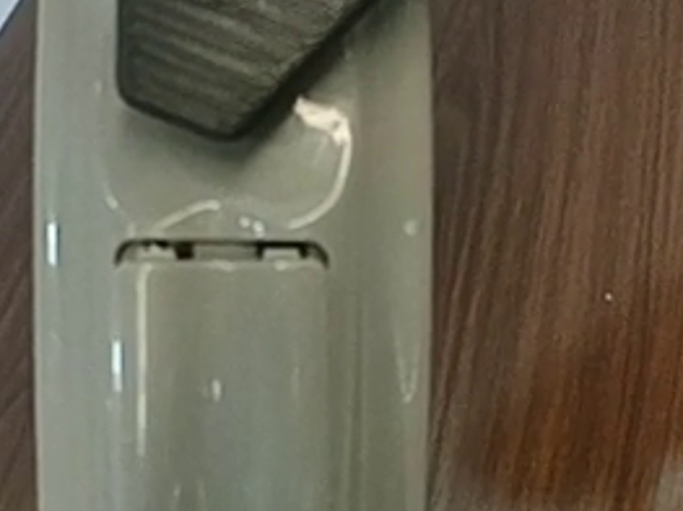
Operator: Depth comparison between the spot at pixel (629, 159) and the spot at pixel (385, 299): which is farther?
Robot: the spot at pixel (629, 159)
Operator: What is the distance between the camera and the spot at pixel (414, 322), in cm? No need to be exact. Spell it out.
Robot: ten centimetres
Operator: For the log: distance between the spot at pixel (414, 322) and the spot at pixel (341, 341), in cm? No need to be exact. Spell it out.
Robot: one centimetre
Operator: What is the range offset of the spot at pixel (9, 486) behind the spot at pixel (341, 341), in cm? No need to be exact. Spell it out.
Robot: twenty-seven centimetres
